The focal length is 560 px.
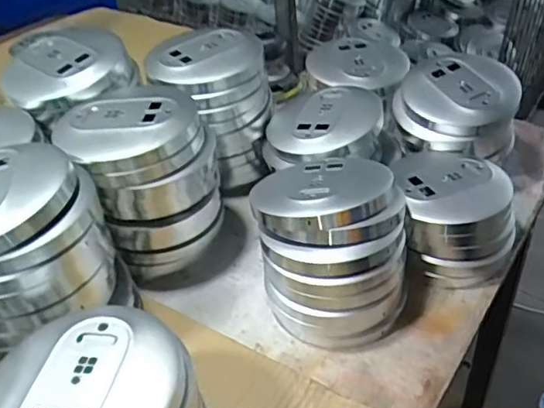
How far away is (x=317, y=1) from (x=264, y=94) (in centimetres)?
80.4

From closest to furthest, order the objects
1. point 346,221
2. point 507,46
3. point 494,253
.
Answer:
point 346,221, point 494,253, point 507,46

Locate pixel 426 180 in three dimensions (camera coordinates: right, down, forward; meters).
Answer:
(0.164, -0.025, 0.585)

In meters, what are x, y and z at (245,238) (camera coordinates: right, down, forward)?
(-0.029, 0.039, 0.646)

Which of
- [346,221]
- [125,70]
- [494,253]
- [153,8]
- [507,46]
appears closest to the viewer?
[346,221]

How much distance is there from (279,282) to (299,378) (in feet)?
0.28

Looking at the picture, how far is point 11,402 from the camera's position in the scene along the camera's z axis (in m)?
0.39

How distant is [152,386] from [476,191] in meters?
0.36

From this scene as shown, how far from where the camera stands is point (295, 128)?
2.067 ft

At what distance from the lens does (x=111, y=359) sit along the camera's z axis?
0.41 m

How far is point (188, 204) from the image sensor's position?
0.59m

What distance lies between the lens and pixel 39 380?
0.40 m

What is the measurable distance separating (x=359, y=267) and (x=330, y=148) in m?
0.17

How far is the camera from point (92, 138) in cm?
52.9

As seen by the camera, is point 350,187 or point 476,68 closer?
point 350,187

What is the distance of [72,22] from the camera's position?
3.676 ft

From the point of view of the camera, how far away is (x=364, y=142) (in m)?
0.64

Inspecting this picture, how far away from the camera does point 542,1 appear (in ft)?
4.76

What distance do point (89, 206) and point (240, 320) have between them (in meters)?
0.18

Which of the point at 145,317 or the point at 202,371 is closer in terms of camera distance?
the point at 145,317

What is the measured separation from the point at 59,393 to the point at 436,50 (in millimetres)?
1233

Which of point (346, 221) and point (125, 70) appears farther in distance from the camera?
point (125, 70)

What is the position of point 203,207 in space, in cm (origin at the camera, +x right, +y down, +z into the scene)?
(-7.1, 0.3, 59.5)
